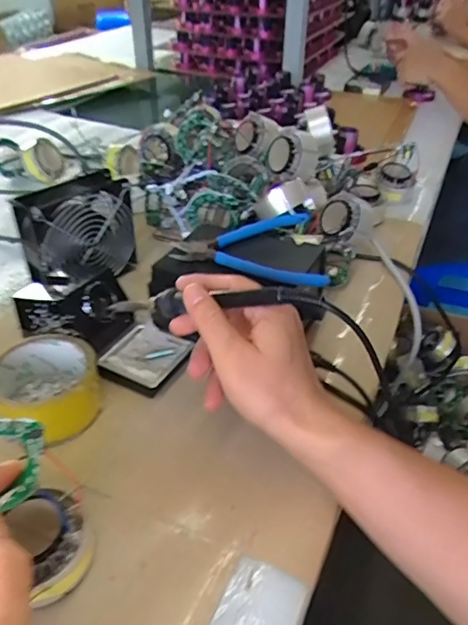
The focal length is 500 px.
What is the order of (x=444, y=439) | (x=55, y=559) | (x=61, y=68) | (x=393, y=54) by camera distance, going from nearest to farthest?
(x=55, y=559), (x=444, y=439), (x=393, y=54), (x=61, y=68)

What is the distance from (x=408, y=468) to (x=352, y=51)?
1.676m

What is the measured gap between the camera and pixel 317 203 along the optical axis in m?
0.647

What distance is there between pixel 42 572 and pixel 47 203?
1.110 ft

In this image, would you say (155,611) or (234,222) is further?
(234,222)

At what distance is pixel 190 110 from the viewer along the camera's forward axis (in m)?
0.834

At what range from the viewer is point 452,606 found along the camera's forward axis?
34.4 centimetres

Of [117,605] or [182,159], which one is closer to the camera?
[117,605]

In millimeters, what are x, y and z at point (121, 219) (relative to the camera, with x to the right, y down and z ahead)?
(-125, -103, 556)

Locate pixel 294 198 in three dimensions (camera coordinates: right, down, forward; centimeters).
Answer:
(7.5, -14.1, 62.1)

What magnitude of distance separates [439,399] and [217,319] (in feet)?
2.505

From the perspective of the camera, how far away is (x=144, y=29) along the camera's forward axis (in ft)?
4.382

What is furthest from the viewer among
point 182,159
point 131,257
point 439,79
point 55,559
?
point 439,79

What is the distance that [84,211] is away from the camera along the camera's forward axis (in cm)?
54.9

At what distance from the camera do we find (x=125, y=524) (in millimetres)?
352

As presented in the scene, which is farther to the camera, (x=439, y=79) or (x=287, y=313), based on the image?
(x=439, y=79)

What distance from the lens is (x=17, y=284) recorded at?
58.6 cm

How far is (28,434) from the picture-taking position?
0.297m

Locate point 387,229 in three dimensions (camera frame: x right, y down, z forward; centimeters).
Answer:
(22.4, -12.1, 73.2)

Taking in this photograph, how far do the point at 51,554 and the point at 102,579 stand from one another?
0.138 ft

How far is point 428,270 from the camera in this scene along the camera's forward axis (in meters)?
1.296

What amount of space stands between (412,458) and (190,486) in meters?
0.162

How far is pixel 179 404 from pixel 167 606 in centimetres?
15.4
